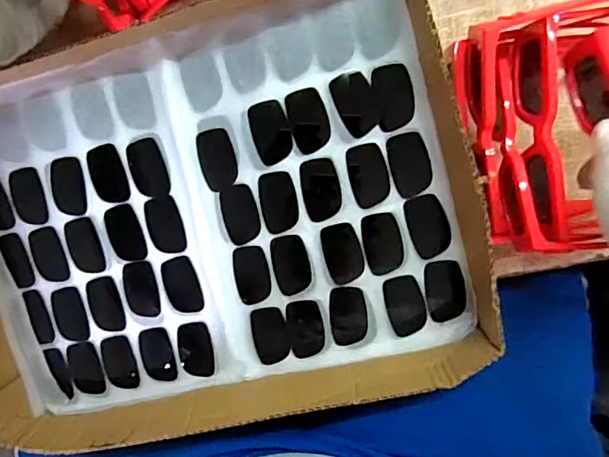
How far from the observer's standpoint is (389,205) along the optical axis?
412 millimetres

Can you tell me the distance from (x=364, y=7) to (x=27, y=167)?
30.5 cm

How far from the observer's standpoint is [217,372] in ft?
1.433

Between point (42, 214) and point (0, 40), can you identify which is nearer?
point (0, 40)

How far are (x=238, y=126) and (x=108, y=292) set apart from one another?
0.186 m

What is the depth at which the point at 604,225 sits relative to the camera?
306 millimetres

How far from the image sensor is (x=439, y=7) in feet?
1.317

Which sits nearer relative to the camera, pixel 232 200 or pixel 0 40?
pixel 0 40

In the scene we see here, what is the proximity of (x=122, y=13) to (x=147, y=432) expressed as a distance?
33.8 cm

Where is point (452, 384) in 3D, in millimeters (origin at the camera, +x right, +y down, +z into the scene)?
(102, 110, 372)

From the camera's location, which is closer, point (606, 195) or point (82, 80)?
point (606, 195)

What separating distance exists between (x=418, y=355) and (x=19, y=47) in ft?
1.224

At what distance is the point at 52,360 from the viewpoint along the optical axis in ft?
1.418

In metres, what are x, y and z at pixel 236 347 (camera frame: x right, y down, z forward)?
(-0.061, 0.102, 0.428)

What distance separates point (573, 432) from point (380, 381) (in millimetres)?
178

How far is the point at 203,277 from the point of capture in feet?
1.382

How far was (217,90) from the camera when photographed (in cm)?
39.9

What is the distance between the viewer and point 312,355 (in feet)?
1.415

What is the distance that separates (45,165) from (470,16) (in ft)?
1.194

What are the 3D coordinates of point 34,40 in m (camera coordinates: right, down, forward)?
(-0.194, -0.134, 0.338)

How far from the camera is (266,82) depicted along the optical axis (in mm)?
396
